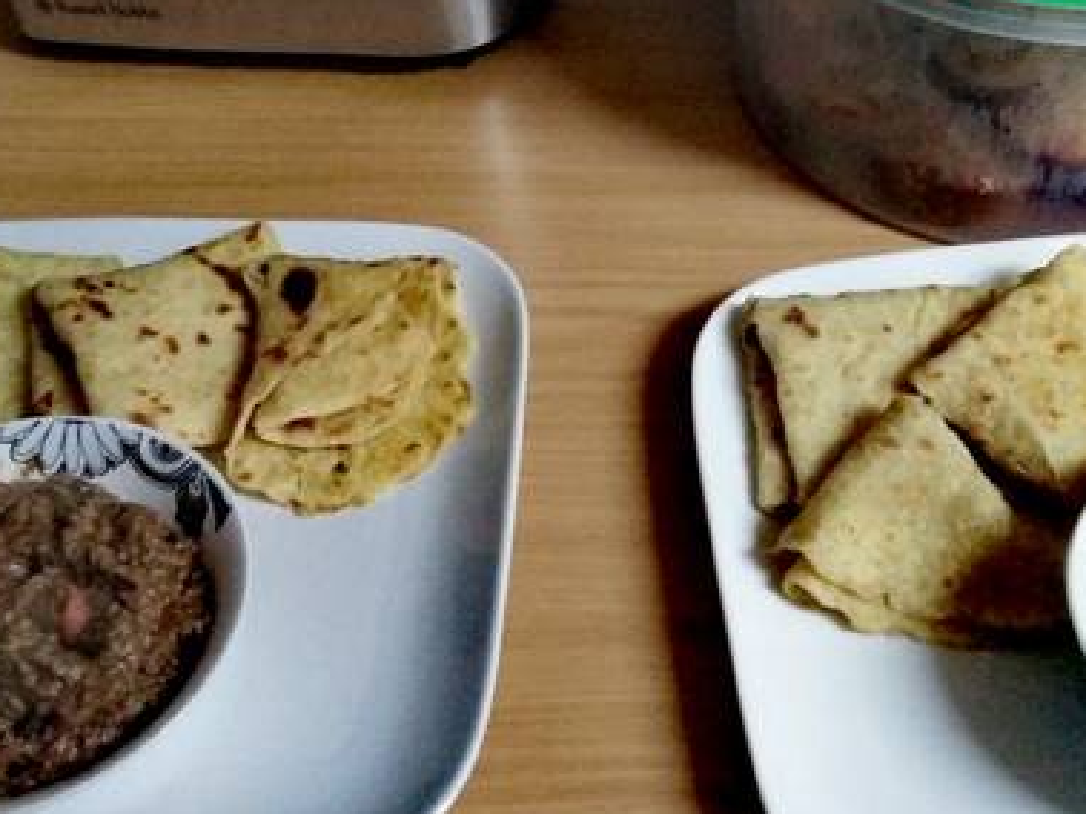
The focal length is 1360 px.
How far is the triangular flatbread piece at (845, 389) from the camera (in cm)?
66.3
